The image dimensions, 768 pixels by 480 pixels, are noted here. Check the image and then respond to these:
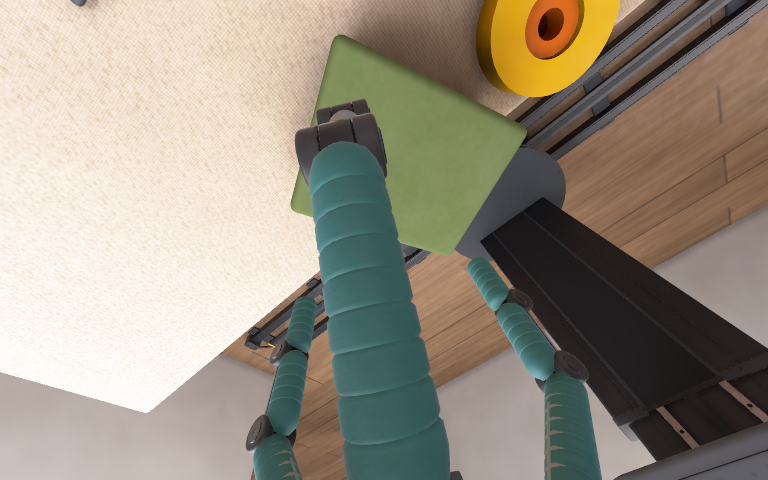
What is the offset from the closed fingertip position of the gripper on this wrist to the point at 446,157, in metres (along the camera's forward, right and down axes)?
(0.055, 0.055, -0.071)

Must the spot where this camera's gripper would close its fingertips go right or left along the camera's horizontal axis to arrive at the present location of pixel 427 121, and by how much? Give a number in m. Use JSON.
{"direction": "right", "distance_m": 0.036}

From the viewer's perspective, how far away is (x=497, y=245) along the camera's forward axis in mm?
944

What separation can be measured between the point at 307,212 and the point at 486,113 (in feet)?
0.554

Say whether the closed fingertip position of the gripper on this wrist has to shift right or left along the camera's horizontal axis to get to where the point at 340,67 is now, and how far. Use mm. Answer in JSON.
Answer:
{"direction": "left", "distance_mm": 28}

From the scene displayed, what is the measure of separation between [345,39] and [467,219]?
17.7 centimetres

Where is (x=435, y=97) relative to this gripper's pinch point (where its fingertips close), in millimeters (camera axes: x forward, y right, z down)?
(30, 41, -108)

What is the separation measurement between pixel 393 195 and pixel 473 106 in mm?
94

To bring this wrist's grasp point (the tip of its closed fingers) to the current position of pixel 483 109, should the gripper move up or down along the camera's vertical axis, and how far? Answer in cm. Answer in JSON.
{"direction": "up", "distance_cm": 10.4}

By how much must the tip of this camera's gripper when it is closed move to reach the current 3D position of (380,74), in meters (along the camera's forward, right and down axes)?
(0.018, 0.000, -0.118)

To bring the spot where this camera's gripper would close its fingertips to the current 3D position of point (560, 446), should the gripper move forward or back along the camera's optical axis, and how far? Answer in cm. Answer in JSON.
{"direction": "back", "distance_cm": 8.3}

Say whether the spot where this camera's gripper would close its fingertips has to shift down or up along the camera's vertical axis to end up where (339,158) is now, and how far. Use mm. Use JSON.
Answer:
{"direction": "up", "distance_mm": 17}

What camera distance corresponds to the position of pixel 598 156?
1160 millimetres

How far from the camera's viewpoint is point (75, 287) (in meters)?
0.382

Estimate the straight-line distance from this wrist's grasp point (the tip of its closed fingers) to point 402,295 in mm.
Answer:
131

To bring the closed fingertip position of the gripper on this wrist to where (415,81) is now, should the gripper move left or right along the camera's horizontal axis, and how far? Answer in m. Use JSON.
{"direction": "right", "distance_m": 0.025}

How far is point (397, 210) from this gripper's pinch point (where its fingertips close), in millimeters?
83

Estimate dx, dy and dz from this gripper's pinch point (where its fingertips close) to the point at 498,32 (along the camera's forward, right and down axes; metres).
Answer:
(0.075, 0.107, -0.191)

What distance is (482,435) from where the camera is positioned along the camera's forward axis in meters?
1.634

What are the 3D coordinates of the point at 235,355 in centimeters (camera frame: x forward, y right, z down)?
(156.3, -84.5, 65.7)
